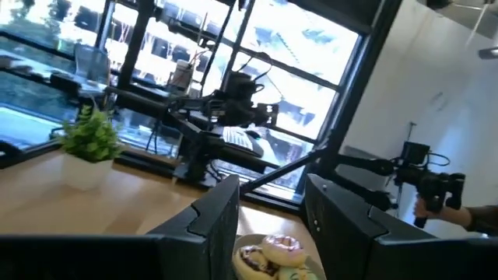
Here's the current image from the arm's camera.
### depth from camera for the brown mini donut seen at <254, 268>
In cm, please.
approximately 44 centimetres

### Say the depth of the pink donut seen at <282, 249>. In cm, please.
approximately 48 centimetres

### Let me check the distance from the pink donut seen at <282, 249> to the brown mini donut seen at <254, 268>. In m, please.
approximately 0.07 metres

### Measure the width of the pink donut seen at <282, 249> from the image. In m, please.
approximately 0.09 metres

